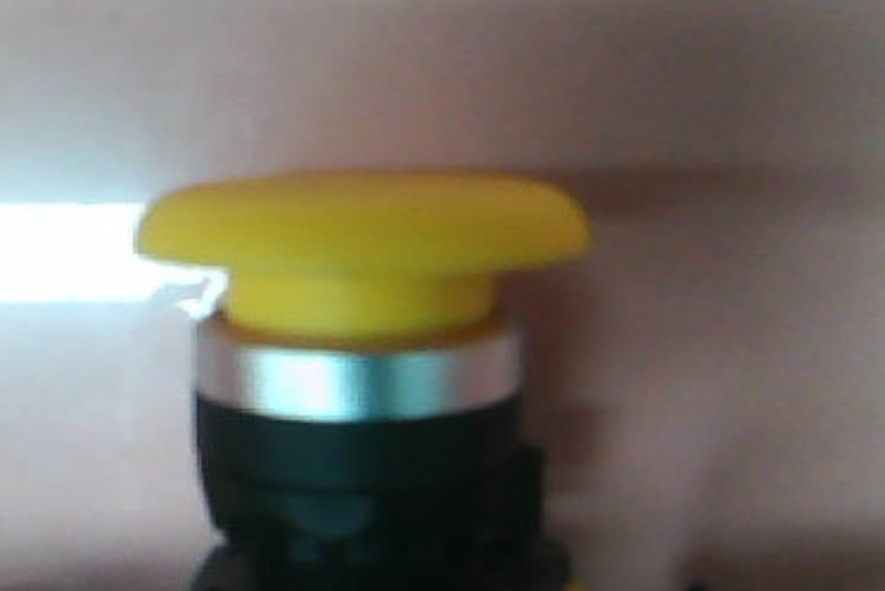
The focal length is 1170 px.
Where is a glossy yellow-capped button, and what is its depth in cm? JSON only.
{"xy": [328, 252], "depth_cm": 9.2}
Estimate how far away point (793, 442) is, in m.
0.129
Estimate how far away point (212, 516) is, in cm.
10.4
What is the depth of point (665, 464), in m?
0.130
